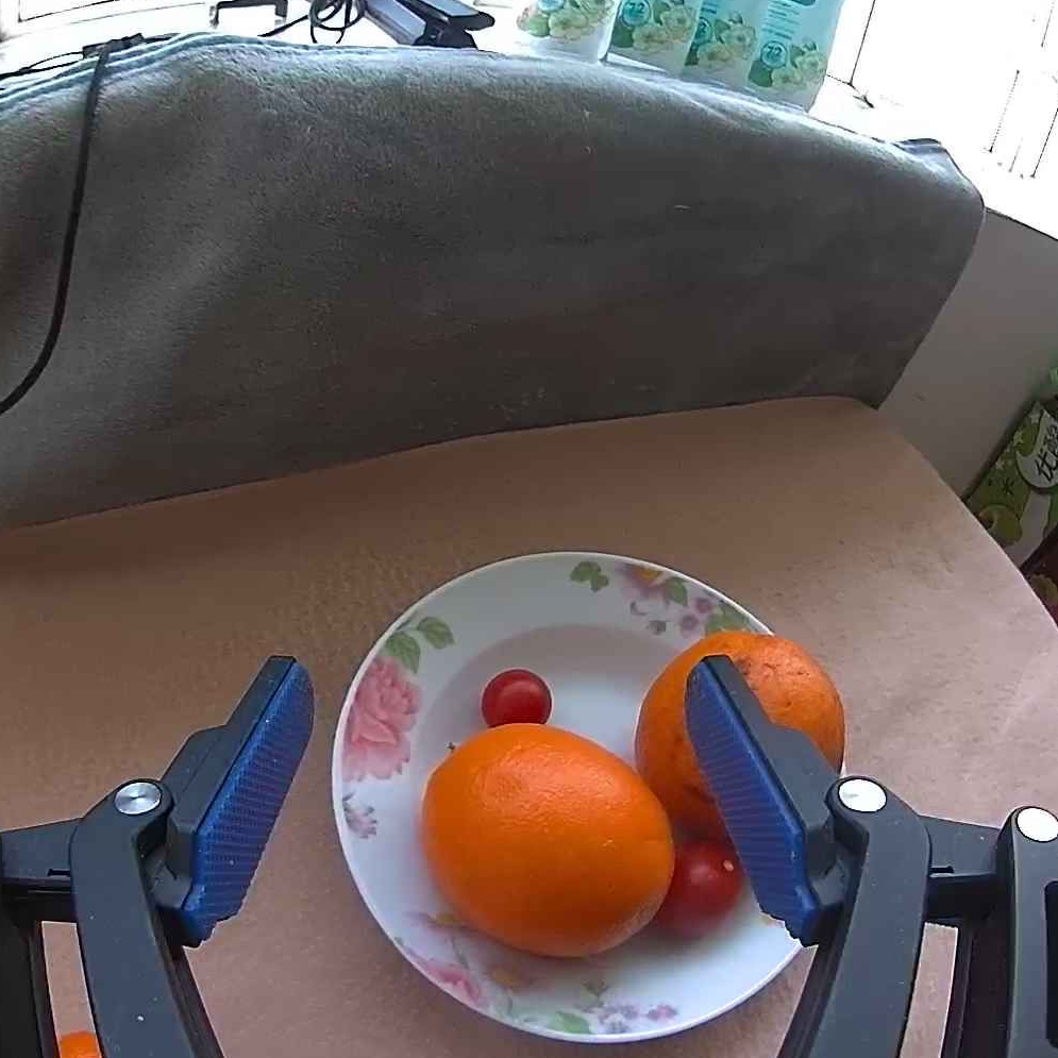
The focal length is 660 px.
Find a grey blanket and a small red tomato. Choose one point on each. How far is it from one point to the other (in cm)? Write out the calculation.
Grey blanket: at (332, 256), depth ≈ 21.3 cm
Small red tomato: at (515, 698), depth ≈ 21.9 cm
Difference across the image ≈ 16.6 cm
Depth difference = 21.9 − 21.3 = 0.6 cm
Total distance = √(difference across the image² + depth difference²) = √(16.6² + 0.6²) = 16.6 cm
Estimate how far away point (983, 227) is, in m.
0.35
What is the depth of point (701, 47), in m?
0.38
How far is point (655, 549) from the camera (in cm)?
30.4
